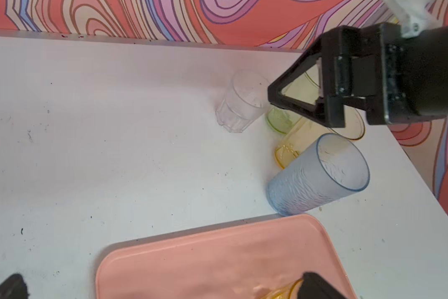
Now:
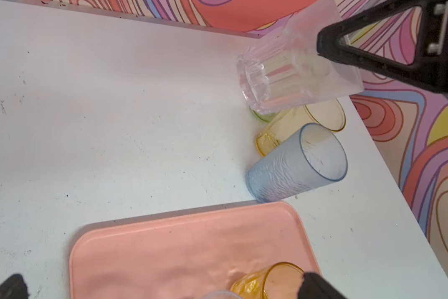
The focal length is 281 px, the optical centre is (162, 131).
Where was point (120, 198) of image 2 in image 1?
[141, 218]
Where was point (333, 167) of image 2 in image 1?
[355, 176]
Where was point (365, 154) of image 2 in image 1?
[392, 161]
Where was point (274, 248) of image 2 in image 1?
[300, 262]
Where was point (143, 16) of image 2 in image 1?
[156, 39]
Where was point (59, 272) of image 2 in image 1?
[86, 292]
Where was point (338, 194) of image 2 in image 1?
[365, 204]
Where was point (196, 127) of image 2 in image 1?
[213, 143]
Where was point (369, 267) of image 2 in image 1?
[406, 280]
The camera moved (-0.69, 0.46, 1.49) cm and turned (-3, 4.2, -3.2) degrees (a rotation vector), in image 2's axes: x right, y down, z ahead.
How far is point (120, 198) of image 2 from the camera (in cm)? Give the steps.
Match in image 1: (141, 218)
Lens distortion: small, but non-square pixels can throw off triangulation
Estimated depth ≈ 40.2 cm
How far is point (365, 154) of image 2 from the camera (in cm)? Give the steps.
Match in image 1: (392, 161)
Lens distortion: small
Corrected for the turn = (392, 161) rotated by (3, -4.2, 3.2) degrees = (357, 156)
Disparity in x = 357 − 365 = -8 px, too small to triangulate
Estimated depth ≈ 64.5 cm
